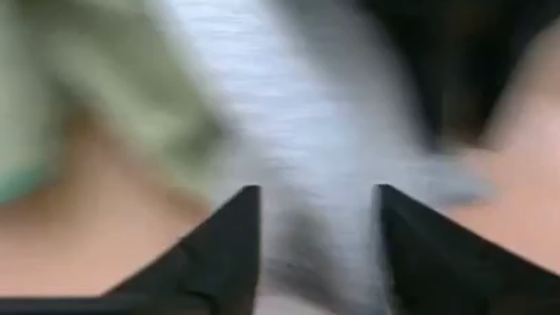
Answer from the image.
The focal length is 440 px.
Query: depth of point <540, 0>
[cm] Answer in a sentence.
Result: The estimated depth of point <540, 0> from the camera is 17.5 cm.
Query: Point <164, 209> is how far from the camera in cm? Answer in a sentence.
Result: Point <164, 209> sits 18.8 cm from the camera.
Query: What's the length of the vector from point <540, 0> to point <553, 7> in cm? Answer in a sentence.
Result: In the real scene, point <540, 0> and point <553, 7> are separated by 0.7 cm, point to point.
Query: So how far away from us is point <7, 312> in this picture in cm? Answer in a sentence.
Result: The camera is separated from point <7, 312> by 3.5 cm.
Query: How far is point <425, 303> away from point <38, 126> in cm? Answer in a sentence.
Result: The actual distance between point <425, 303> and point <38, 126> is close to 15.6 cm.
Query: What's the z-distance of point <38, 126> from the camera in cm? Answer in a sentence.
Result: From the lens, point <38, 126> is about 17.1 cm away.
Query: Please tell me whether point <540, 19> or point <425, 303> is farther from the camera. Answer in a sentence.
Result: Of point <540, 19> and point <425, 303>, the camera is farther from point <540, 19>.
